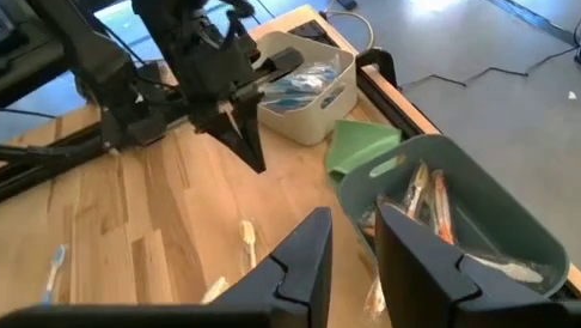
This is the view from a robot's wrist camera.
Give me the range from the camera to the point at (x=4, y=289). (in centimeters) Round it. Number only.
57
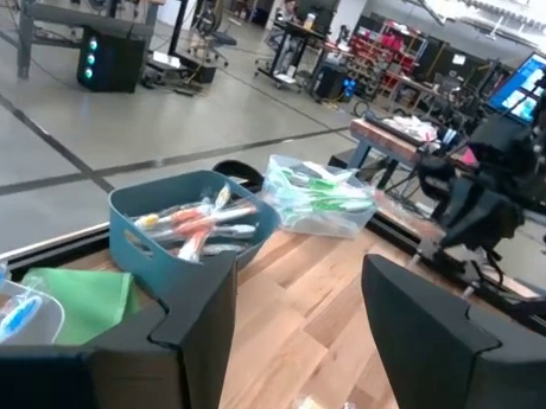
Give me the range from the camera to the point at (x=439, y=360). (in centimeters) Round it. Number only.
7
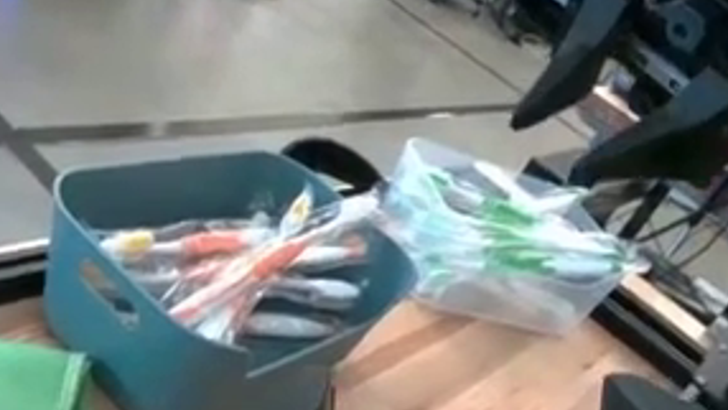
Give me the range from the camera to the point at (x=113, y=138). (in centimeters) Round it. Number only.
244
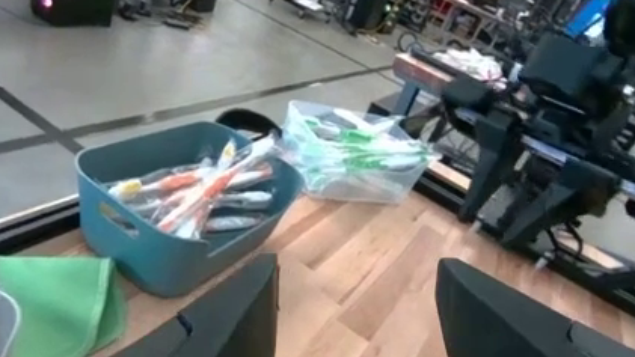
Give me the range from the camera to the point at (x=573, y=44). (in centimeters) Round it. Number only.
32
